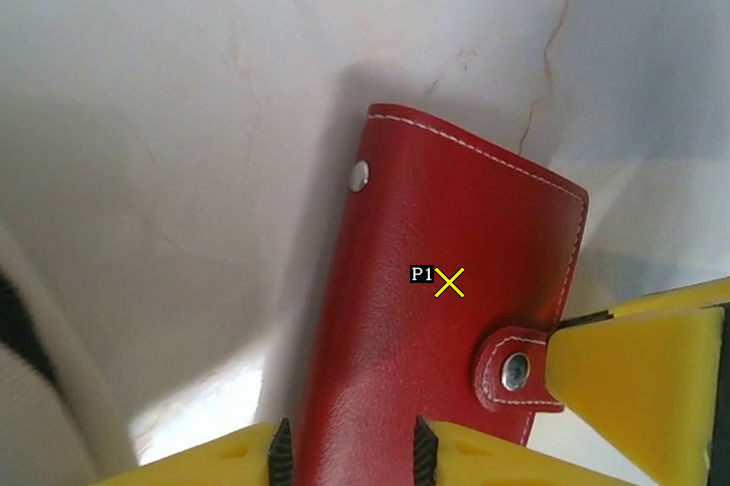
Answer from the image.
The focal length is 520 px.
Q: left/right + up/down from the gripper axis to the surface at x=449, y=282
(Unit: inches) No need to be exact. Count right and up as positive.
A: [1, 1]
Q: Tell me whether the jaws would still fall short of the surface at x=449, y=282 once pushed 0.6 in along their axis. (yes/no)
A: Yes.
